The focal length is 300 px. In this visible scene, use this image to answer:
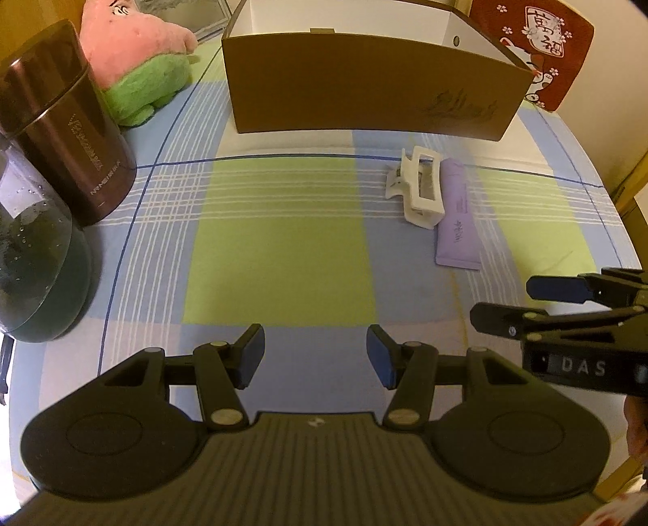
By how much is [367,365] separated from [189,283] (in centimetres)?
14.9

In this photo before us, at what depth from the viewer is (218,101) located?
0.337 metres

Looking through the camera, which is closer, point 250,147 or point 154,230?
point 154,230

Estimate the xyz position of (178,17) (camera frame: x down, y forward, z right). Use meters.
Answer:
(-0.428, 0.366, -0.244)

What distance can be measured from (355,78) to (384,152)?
86mm

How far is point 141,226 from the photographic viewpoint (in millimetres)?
248

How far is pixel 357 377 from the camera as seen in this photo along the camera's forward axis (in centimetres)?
19.6

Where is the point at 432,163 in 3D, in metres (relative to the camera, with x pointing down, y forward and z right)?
(-0.091, 0.266, 0.112)

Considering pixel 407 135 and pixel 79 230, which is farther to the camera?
pixel 407 135

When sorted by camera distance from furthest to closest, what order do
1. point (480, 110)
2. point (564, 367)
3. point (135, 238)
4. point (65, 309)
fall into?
point (480, 110), point (135, 238), point (65, 309), point (564, 367)

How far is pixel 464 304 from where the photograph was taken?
22.4 cm

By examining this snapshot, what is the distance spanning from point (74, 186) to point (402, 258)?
0.983ft

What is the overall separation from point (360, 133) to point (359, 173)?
0.063 meters

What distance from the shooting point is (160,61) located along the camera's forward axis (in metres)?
0.263

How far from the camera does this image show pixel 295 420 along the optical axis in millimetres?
60

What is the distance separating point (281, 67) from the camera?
9.33 inches

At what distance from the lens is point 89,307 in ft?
0.674

